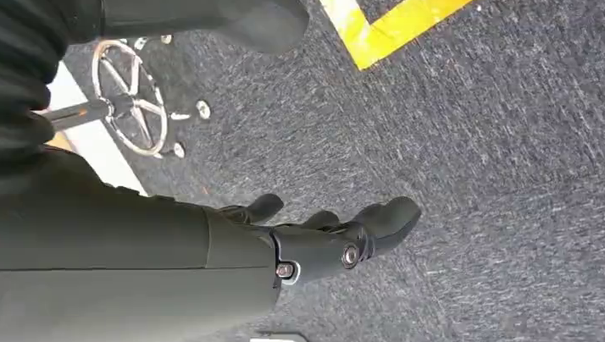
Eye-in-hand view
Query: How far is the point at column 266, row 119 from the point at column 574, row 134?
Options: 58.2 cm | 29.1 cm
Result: 58.2 cm
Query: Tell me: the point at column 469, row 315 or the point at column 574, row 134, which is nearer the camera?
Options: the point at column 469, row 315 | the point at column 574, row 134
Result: the point at column 574, row 134
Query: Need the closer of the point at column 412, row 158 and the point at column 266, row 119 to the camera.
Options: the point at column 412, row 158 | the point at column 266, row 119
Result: the point at column 412, row 158
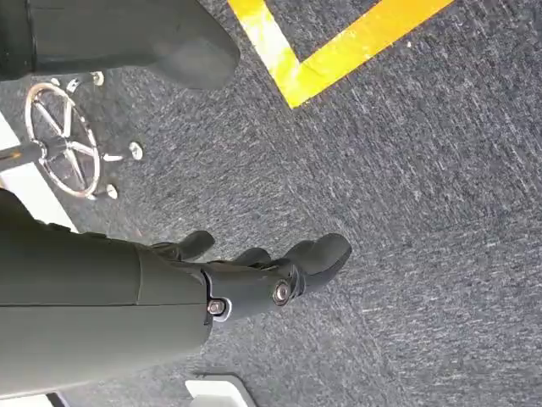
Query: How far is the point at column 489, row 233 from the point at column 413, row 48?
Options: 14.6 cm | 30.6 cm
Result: 30.6 cm
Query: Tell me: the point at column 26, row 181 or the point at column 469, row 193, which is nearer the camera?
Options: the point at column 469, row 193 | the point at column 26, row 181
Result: the point at column 469, row 193
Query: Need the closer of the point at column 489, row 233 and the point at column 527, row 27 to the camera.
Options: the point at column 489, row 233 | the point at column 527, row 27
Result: the point at column 527, row 27
